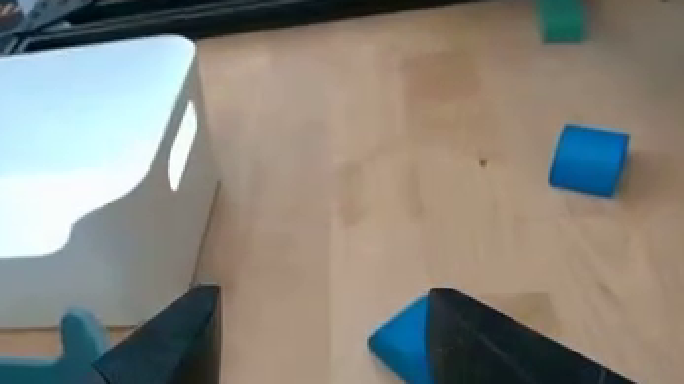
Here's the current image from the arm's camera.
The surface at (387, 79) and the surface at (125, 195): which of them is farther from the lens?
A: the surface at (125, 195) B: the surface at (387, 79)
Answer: B
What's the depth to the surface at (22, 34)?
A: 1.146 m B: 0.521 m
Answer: B
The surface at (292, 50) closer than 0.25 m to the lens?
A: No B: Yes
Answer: A
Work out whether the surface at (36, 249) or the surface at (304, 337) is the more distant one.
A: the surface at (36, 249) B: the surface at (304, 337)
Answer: A
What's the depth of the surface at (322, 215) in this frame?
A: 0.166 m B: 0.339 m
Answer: B
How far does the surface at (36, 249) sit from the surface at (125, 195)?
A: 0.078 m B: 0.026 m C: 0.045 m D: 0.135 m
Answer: D
